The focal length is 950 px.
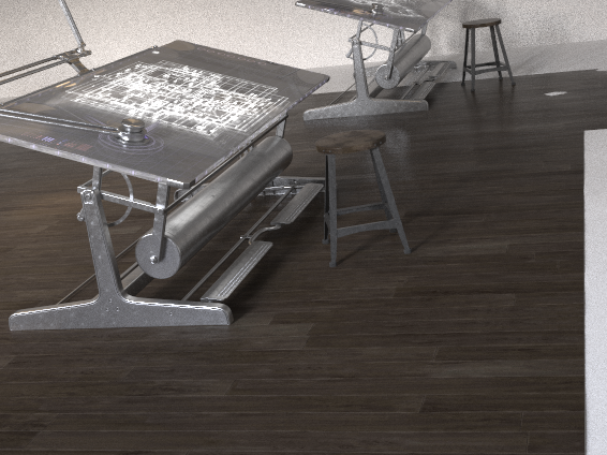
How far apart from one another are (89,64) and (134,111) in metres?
6.86

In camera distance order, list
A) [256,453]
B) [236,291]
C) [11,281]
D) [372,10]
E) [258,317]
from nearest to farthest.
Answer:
1. [256,453]
2. [258,317]
3. [236,291]
4. [11,281]
5. [372,10]

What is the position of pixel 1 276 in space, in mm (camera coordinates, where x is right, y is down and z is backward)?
(-1473, 236, -4756)

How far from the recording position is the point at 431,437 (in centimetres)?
274

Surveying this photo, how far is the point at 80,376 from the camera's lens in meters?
3.51

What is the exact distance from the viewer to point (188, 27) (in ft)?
33.3

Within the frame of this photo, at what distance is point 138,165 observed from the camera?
3497 mm

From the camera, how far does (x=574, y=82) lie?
23.8 ft

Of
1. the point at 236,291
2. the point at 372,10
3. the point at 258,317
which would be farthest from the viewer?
the point at 372,10

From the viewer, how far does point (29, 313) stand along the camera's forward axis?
399 centimetres

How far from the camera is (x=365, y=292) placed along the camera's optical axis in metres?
3.84

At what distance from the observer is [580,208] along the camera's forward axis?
4414mm

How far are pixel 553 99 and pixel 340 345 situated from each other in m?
4.00

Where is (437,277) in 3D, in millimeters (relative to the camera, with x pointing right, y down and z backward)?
(548, 204, -3874)

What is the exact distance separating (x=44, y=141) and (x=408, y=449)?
1798mm

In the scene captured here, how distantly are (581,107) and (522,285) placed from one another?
122 inches

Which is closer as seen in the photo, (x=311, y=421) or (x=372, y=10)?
(x=311, y=421)

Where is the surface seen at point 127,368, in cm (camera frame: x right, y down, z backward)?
(-64, 51, -351)

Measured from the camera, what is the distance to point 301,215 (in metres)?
4.98

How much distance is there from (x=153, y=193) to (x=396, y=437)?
341cm

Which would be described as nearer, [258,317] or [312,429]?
[312,429]

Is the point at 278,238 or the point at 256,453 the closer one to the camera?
the point at 256,453

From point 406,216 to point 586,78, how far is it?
3305 mm
